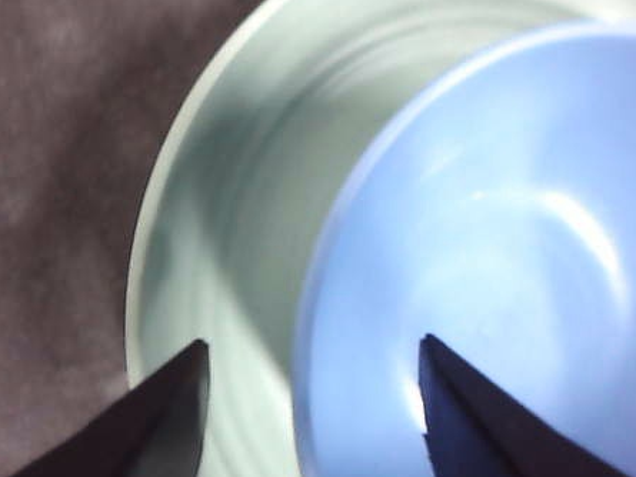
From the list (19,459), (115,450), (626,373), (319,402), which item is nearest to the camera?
(115,450)

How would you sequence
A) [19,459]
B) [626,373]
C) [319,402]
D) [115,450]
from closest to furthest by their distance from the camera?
[115,450], [319,402], [19,459], [626,373]

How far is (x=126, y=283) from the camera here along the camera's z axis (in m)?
0.165

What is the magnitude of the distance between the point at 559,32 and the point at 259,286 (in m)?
0.090

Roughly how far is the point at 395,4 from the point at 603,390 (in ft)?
0.389

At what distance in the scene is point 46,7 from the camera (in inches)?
6.36

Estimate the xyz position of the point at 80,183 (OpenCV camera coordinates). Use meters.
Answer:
(-0.060, -0.014, 0.163)

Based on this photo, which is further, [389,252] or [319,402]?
[389,252]

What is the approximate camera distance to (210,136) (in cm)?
14.9

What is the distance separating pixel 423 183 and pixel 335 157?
2.4 cm

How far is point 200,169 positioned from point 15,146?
0.162ft

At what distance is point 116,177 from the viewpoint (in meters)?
0.165

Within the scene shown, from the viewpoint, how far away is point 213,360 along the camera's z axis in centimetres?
15.7

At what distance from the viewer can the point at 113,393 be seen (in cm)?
16.4

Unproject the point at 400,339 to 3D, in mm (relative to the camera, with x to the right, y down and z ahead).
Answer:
(22, 26, 171)

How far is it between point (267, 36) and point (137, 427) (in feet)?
0.312

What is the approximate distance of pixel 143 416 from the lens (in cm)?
9.3

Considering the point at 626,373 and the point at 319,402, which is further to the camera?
the point at 626,373

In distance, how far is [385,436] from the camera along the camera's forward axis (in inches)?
6.29

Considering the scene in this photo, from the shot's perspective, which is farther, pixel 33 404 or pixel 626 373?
pixel 626 373

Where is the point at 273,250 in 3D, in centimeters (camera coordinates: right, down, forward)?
(-1.1, 0.3, 16.6)

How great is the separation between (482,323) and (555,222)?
0.114ft

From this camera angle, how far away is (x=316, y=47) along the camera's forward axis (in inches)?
6.33
